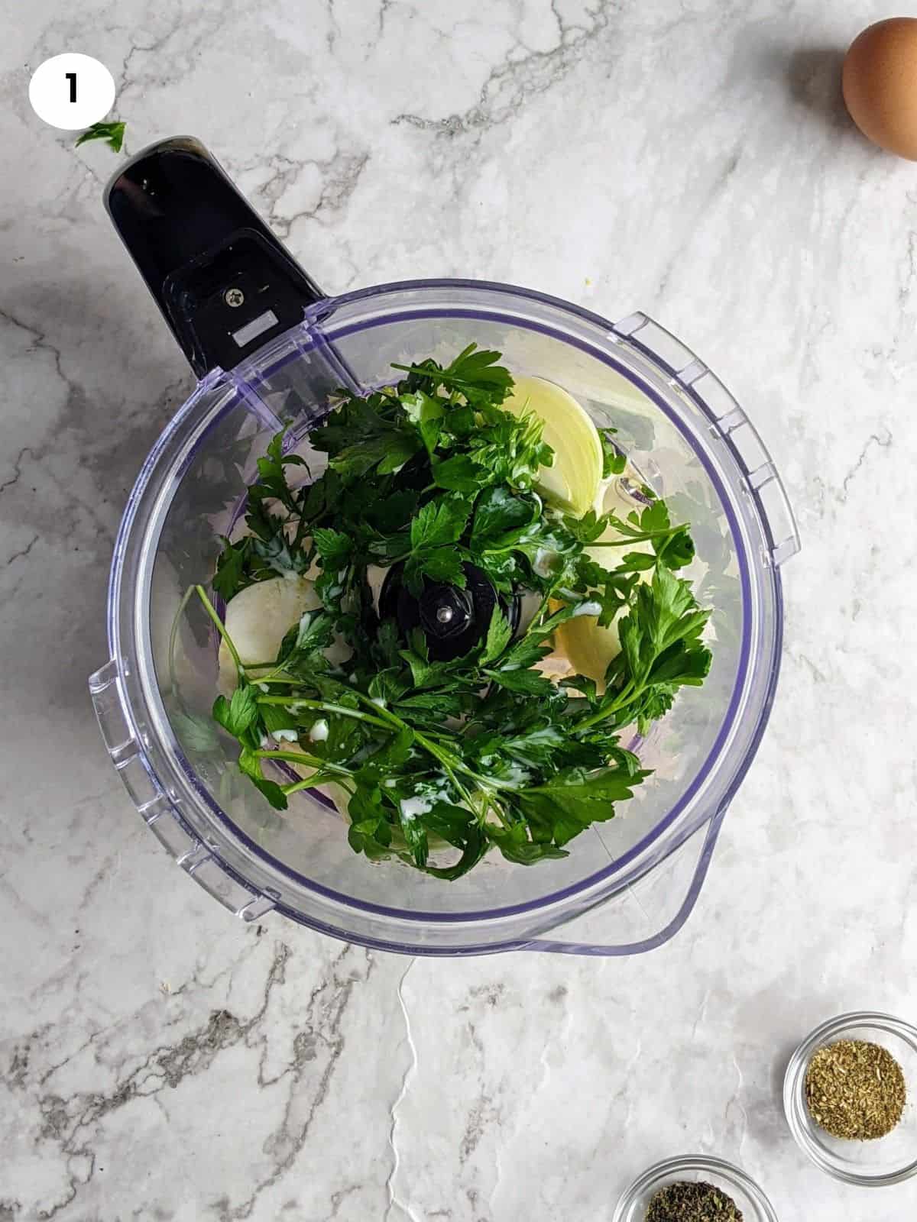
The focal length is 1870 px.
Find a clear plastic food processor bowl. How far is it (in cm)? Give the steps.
Location: (311, 832)
Opposite edges: (125, 783), (776, 476)
Size in pixels = sqrt((776 - 125)^2 + (783 - 476)^2) = 720 px
True size: about 19.0 cm
Depth = focal length * true size / size in pixels = 1870 * 19.0 / 720 = 49.3 cm
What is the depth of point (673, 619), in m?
0.436
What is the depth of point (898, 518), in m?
0.571
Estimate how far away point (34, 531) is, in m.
0.535
